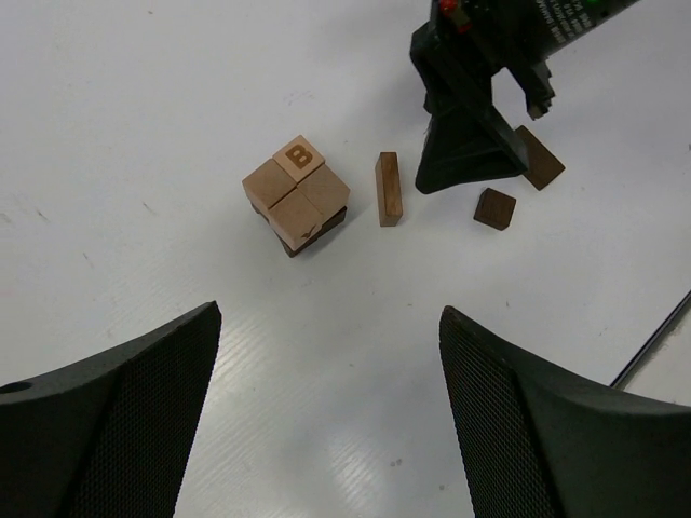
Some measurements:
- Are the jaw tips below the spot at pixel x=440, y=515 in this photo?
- no
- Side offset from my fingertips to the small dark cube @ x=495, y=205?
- 140 mm right
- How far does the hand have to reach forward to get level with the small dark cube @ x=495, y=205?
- approx. 203 mm
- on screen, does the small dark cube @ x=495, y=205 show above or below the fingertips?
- above
